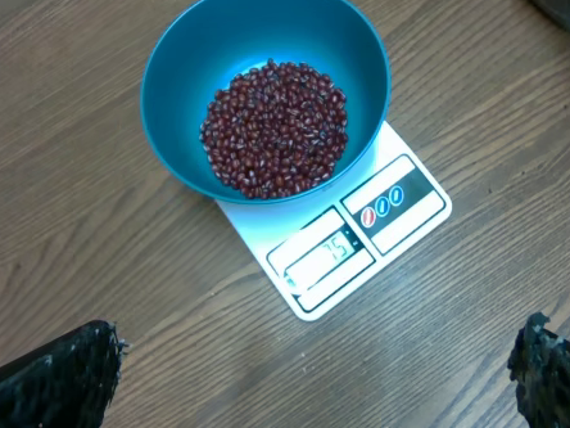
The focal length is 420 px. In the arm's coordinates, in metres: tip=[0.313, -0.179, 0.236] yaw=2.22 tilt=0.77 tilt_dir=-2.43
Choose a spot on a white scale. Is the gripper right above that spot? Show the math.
White scale: at (324, 239)
Where the gripper would land: (337, 338)
Error right in the image ≈ -0.010 m
Error up in the image ≈ 0.073 m
Image right, in the arm's axes = (cos(yaw), sin(yaw)) = (cos(2.22), sin(2.22)) = (-0.605, 0.797)
Image up, in the arm's axes = (-sin(yaw), cos(yaw)) = (-0.797, -0.605)
Move = error right · image right + error up · image up = -0.010 · (-0.605, 0.797) + 0.073 · (-0.797, -0.605) = (-0.052, -0.052) m
Goal = tip + move = (0.313, -0.179) + (-0.052, -0.052) = (0.261, -0.231) m
Distance to move = √((-0.052)² + (-0.052)²) = 0.074 m
Lined up (within 0.02 m)? 0.074 ≥ 0.02, so no
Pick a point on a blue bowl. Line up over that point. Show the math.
Blue bowl: at (277, 18)
Where the gripper would land: (337, 338)
Error right in the image ≈ -0.045 m
Error up in the image ≈ 0.236 m
Image right, in the arm's axes = (cos(yaw), sin(yaw)) = (cos(2.22), sin(2.22)) = (-0.605, 0.797)
Image up, in the arm's axes = (-sin(yaw), cos(yaw)) = (-0.797, -0.605)
Move = error right · image right + error up · image up = -0.045 · (-0.605, 0.797) + 0.236 · (-0.797, -0.605) = (-0.161, -0.179) m
Goal = tip + move = (0.313, -0.179) + (-0.161, -0.179) = (0.152, -0.358) m
Distance to move = √((-0.161)² + (-0.179)²) = 0.241 m
Lined up before the move (within 0.02 m)? 0.241 ≥ 0.02, so no
